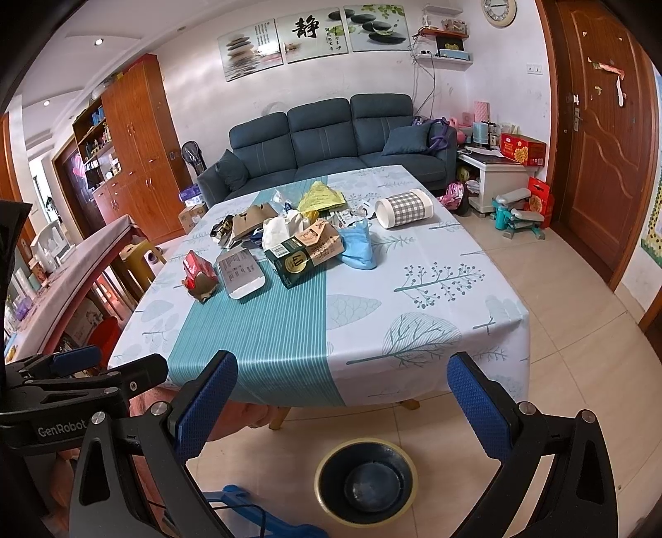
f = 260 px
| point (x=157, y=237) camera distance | 2.3 m |
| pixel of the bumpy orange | No bumpy orange in view |
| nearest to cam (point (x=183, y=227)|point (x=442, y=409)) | Point (x=442, y=409) |
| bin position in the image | (x=366, y=482) |
